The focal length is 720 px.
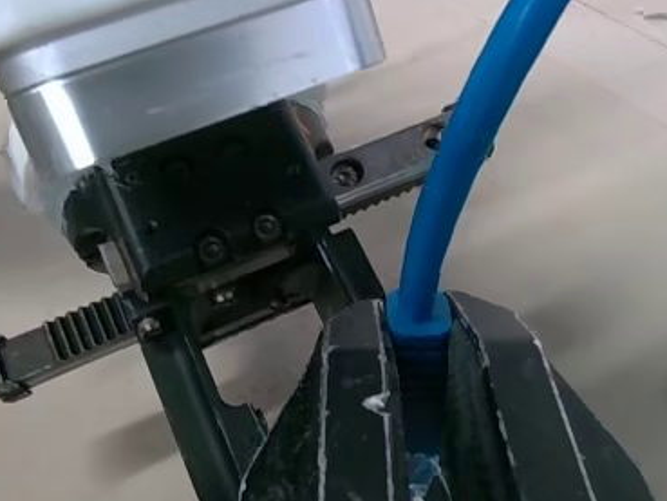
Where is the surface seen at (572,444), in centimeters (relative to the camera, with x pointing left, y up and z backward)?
(-2.2, -1.8, -6.5)

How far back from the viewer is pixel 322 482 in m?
0.061

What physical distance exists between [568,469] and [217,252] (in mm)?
72

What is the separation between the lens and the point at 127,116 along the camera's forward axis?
7.9 centimetres

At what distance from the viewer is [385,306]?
89mm

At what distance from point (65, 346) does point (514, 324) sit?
3.66 inches

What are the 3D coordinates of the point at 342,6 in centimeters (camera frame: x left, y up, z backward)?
(-0.1, 2.8, -8.1)

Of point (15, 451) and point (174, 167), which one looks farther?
point (15, 451)

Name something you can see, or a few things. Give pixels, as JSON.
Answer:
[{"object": "blue cable", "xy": [535, 46]}]

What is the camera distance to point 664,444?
150mm

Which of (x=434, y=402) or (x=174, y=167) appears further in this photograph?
(x=174, y=167)

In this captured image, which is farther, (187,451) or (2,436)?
(2,436)

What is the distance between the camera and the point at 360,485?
6.1 cm

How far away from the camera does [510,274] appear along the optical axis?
19.3cm

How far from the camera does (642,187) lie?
21.4 cm

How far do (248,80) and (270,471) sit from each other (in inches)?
1.67

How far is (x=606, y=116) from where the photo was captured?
24.3 cm
